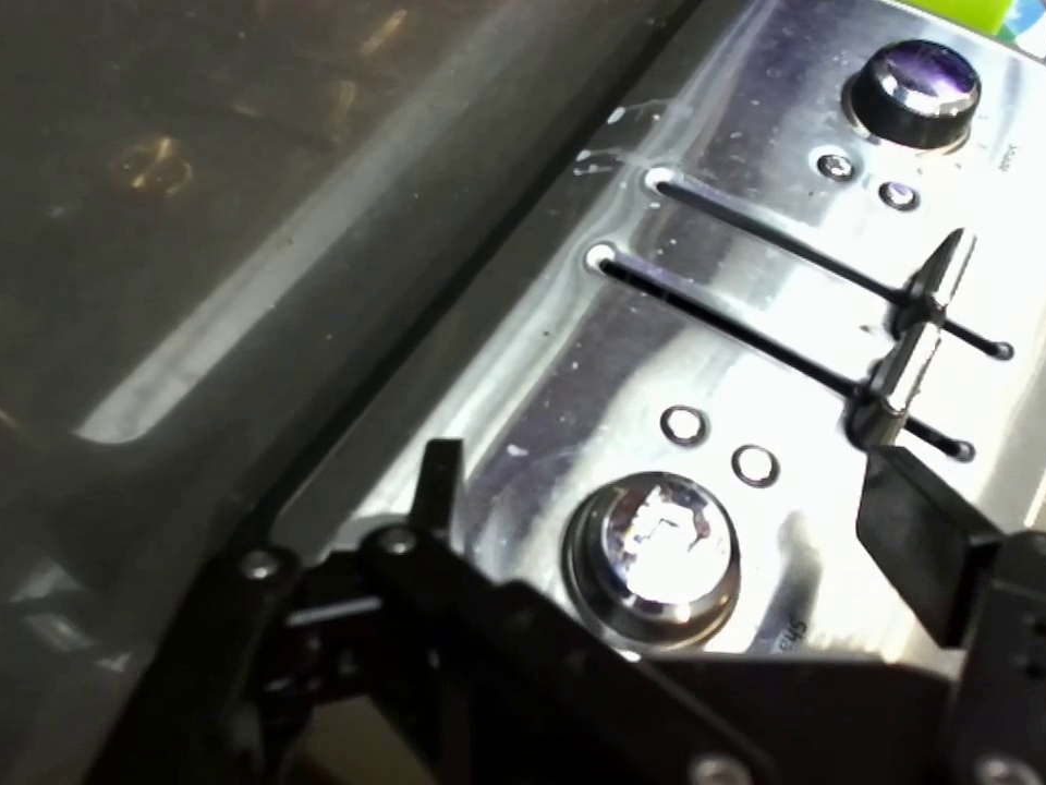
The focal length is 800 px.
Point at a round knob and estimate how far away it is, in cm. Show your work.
Position in the image: (915, 88)
Edges: (858, 74), (973, 112)
Size in pixels = sqrt((973 - 858)**2 + (112 - 74)**2) = 121 px
True size ~ 3.5 cm
Depth = focal length * true size / size in pixels = 800 * 3.5 / 121 = 23.1 cm
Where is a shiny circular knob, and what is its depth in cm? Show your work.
Position in the image: (648, 543)
Edges: (566, 557), (737, 557)
Size in pixels = 737 - 566 = 171 px
True size ~ 3.8 cm
Depth = focal length * true size / size in pixels = 800 * 3.8 / 171 = 17.8 cm
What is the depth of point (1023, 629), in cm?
9.1
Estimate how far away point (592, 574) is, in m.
0.177
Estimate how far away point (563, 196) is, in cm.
24.3
